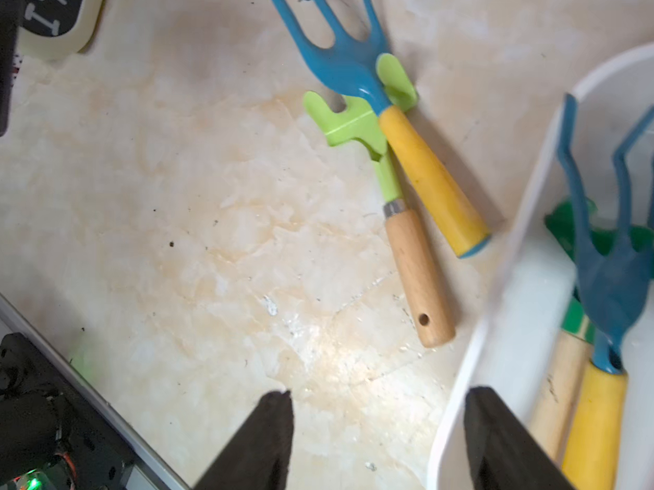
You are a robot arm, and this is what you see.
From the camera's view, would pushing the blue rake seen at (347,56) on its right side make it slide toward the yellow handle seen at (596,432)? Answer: no
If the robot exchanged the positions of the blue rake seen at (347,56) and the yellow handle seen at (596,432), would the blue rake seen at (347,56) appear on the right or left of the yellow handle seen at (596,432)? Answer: right
